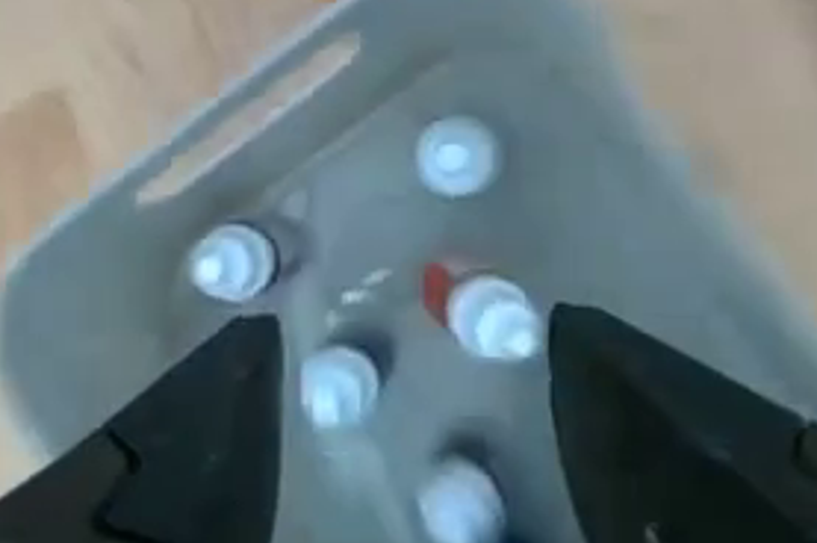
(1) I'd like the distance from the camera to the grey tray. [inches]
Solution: 9.7
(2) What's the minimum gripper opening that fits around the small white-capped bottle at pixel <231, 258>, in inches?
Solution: 0.8
